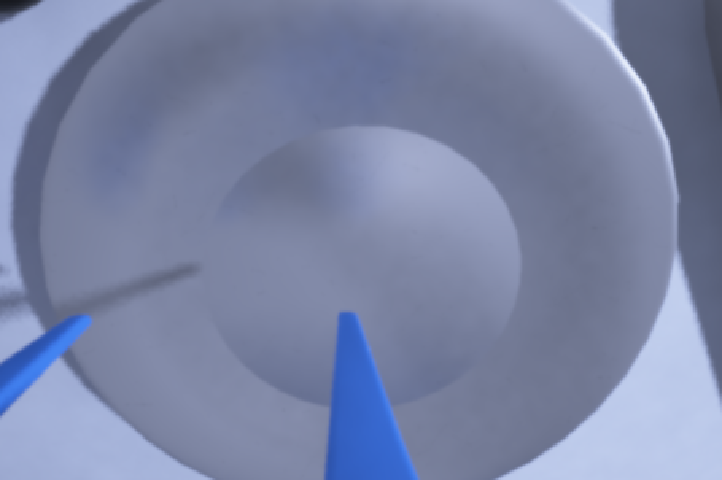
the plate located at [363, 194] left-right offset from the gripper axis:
0.04 metres right
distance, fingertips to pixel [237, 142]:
0.07 metres
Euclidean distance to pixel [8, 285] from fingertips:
0.12 metres
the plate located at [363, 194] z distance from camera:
0.16 metres
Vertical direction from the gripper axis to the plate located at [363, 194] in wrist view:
Up
